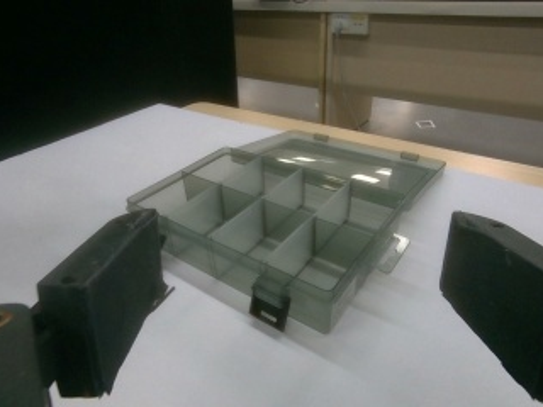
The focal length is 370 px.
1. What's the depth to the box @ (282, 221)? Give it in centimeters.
The box @ (282, 221) sits about 29.7cm away.
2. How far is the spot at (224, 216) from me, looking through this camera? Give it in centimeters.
The spot at (224, 216) sits about 33.9cm away.
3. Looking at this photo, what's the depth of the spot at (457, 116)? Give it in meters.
It's 2.138m away.
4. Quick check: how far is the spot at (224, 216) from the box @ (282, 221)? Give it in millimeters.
Around 67mm, point to point.
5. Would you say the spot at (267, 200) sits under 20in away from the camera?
Yes.
